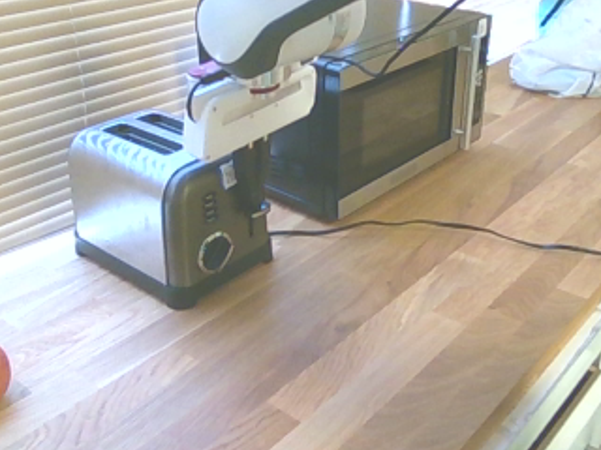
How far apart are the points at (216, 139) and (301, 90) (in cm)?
14.7
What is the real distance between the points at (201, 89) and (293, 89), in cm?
14.5
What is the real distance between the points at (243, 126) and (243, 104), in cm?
2.6
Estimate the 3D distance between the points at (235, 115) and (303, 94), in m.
0.118
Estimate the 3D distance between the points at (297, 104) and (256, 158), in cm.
8.5
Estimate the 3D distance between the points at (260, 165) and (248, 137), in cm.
6.0
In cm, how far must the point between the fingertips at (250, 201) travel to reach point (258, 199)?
1.3
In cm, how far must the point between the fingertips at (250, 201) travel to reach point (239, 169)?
5.5
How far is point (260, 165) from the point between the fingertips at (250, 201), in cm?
5.6
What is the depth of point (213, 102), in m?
0.809
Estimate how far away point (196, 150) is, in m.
0.830
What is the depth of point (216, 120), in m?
0.824
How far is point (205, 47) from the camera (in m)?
0.705
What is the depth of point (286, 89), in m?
0.907
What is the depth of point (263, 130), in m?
0.897
